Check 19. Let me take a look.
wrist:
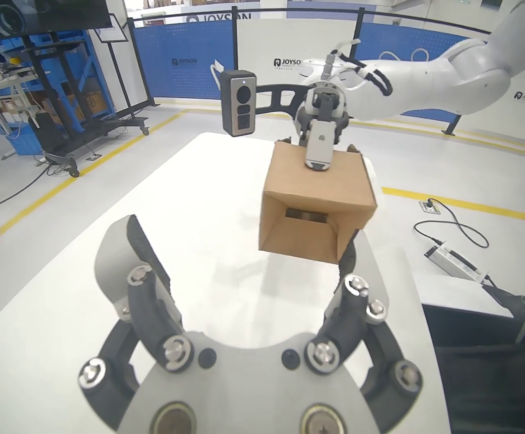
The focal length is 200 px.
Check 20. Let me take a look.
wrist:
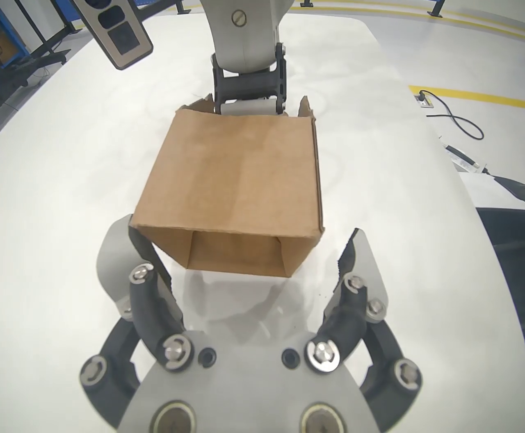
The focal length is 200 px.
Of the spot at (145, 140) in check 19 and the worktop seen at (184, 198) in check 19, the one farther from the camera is the spot at (145, 140) in check 19.
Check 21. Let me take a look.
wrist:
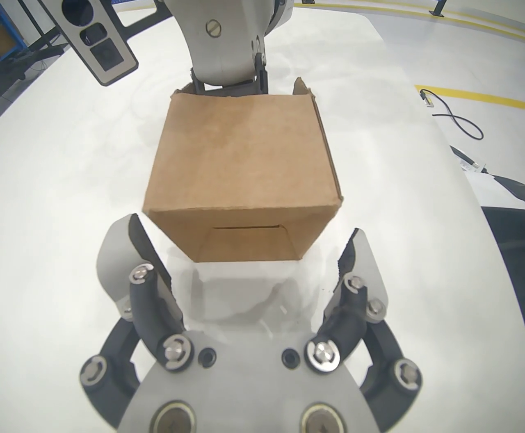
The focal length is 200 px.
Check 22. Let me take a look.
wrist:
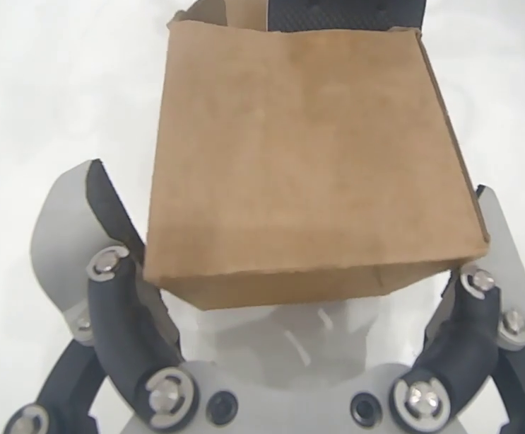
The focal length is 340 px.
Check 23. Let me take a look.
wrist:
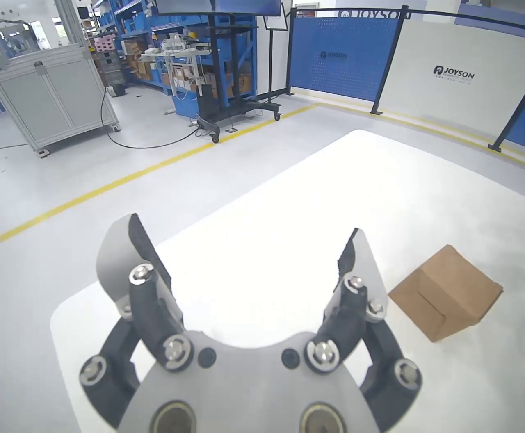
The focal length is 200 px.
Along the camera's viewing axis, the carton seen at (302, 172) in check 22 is 8.7 cm out.
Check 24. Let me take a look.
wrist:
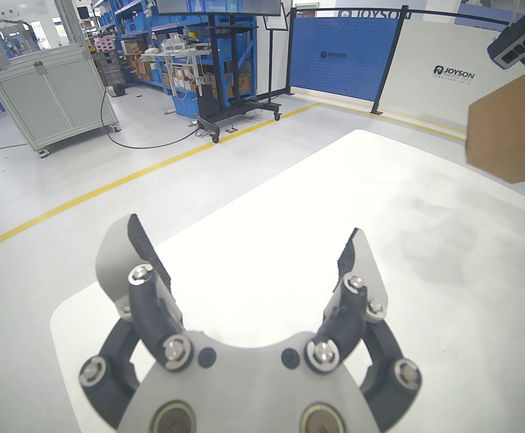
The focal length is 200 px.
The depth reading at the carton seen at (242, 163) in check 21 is 9.2 cm.
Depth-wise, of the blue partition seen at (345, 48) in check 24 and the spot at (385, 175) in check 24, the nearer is the spot at (385, 175) in check 24.
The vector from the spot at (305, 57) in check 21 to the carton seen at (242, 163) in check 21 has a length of 32.2 cm.
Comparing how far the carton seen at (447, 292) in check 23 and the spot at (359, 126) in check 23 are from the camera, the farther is the spot at (359, 126) in check 23.
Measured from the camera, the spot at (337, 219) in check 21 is 16.6 cm away.
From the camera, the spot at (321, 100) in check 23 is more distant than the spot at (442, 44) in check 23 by 130.8 cm.
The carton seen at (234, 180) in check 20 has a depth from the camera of 9.7 cm.
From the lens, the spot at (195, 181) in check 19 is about 49.6 cm away.
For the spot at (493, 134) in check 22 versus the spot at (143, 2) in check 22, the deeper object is the spot at (143, 2) in check 22.
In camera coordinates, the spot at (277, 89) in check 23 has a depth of 316.0 cm.
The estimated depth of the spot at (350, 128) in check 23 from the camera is 225.4 cm.
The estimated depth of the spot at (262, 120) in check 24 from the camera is 248.5 cm.
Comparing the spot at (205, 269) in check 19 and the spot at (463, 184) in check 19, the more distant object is the spot at (463, 184) in check 19.
